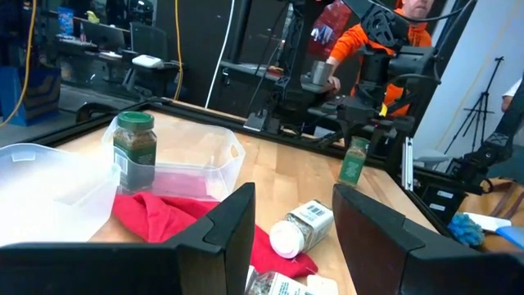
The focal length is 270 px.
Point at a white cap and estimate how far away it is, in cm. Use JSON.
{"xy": [286, 237], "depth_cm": 33.3}
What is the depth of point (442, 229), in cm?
51.1
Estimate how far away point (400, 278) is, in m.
0.06
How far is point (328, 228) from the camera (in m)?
0.38
